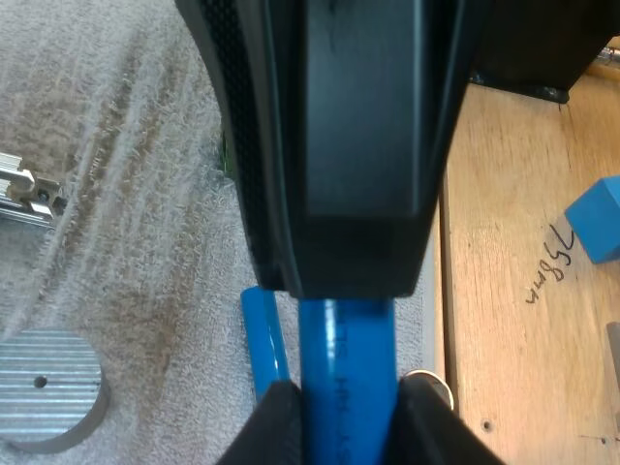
- Estimate depth: the blue cylinder seen at (344, 387). A rough figure will do.
- 9 centimeters
- Guess how far the spot at pixel (356, 373) is from the lens. A rough figure will do.
- 9 centimeters
- What is the depth value of the spot at pixel (517, 240)? A rough figure will do.
- 38 centimeters
- The spot at pixel (15, 448) and the spot at pixel (173, 42): which one is nearer to the camera?
- the spot at pixel (15, 448)
